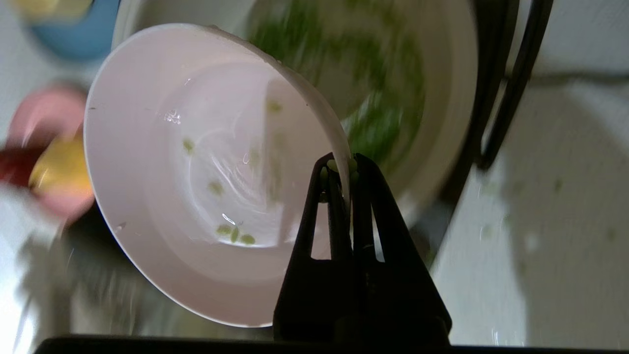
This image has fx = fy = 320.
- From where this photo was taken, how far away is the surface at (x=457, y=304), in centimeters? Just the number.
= 35.0
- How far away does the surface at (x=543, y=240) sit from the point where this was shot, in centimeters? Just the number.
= 32.3
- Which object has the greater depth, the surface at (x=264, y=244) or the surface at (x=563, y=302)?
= surface at (x=563, y=302)
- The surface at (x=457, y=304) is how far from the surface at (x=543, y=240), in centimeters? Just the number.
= 11.1
